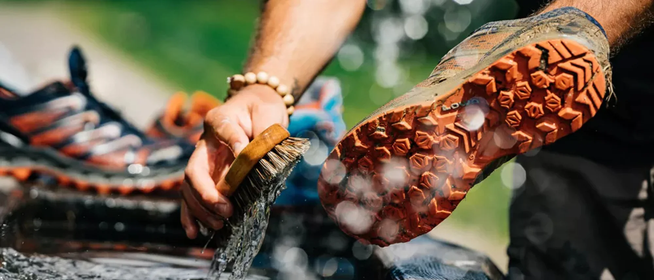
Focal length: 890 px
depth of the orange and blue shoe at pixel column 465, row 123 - 705 mm
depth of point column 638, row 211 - 913 mm
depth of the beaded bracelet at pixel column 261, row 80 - 933 mm
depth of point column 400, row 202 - 751 mm
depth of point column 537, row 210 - 1016 mm
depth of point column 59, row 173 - 1251 mm
